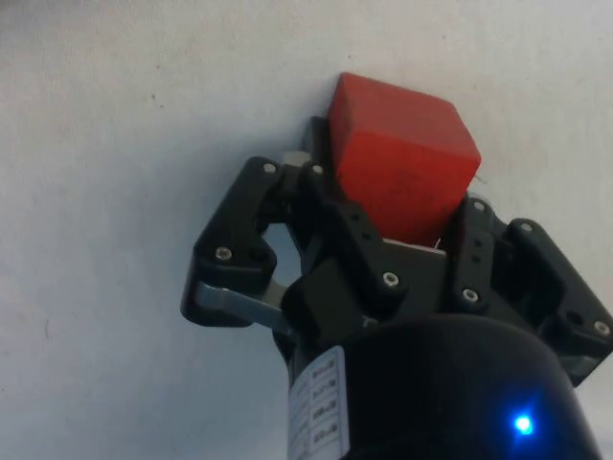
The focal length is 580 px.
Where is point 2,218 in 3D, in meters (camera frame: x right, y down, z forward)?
(-0.134, -0.009, 0.257)

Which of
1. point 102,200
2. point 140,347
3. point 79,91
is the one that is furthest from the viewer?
point 140,347

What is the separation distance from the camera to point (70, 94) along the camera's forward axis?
0.743 ft

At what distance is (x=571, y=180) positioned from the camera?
0.290m

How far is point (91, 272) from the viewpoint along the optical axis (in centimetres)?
28.4

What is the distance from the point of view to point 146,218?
0.268 m

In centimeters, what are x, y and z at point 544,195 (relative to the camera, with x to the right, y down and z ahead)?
(11.8, -2.2, 29.4)

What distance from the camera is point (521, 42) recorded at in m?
0.240

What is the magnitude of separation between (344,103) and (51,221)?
0.142 meters

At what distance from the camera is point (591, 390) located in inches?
16.18

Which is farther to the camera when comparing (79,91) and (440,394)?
(79,91)

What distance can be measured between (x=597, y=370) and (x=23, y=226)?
361 millimetres

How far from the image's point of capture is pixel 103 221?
266mm

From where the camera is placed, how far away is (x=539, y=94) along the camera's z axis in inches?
10.10

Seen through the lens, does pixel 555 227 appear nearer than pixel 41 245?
No

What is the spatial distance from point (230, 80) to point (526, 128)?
0.135 metres

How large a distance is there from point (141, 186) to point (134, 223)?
21 millimetres

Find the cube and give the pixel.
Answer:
(402, 168)
